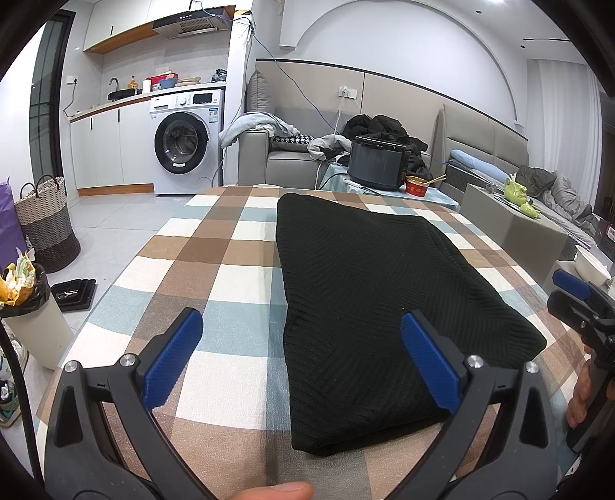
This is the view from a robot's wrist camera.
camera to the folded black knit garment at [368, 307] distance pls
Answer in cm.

23.3 centimeters

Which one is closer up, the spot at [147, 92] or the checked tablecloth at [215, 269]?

The checked tablecloth at [215, 269]

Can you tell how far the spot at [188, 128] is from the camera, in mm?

1589 millimeters

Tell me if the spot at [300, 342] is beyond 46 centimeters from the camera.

No

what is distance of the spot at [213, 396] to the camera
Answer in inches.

5.7 inches

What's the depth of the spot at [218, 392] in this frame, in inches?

5.8 inches

